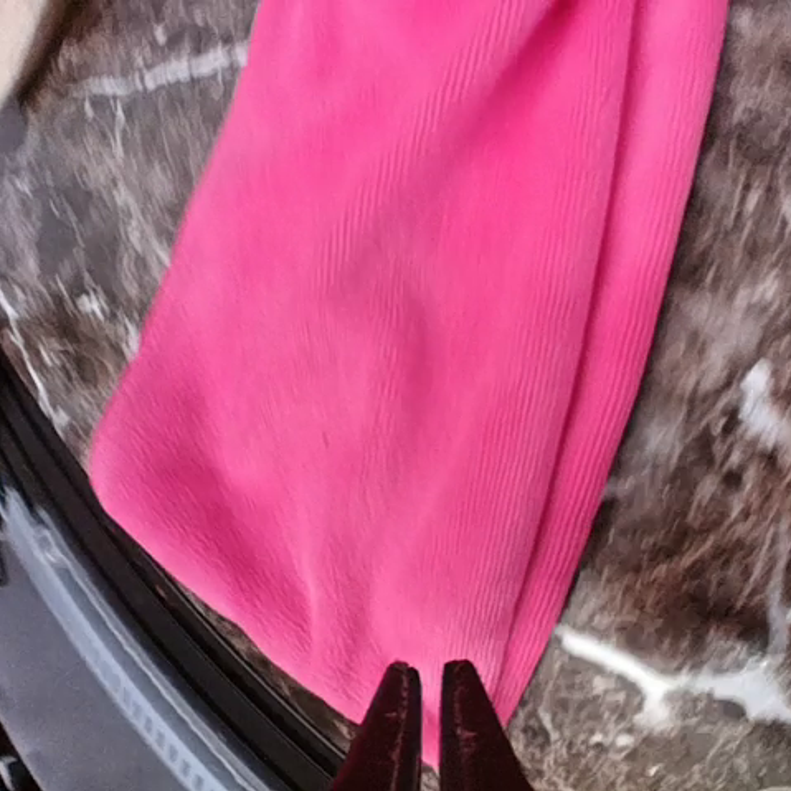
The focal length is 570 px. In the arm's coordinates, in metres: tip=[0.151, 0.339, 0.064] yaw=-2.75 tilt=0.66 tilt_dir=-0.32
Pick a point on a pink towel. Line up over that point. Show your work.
Pink towel: pixel (360, 430)
Where the gripper would land: (520, 603)
Offset right in the image: about -0.043 m
Offset up in the image: about 0.042 m
Image right, in the arm's axes = (cos(yaw), sin(yaw)) = (cos(-2.75), sin(-2.75)) = (-0.924, -0.382)
Image up, in the arm's axes = (-sin(yaw), cos(yaw)) = (0.382, -0.924)
Move = offset right * image right + offset up * image up = -0.043 * (-0.924, -0.382) + 0.042 * (0.382, -0.924) = (0.056, -0.022) m
New position = tip + move = (0.151, 0.339) + (0.056, -0.022) = (0.207, 0.317) m
Length of the move = sqrt(0.056^2 + (-0.022)^2) = 0.060 m
Lined up before moving (within 0.02 m)? 0.060 >= 0.02, so no
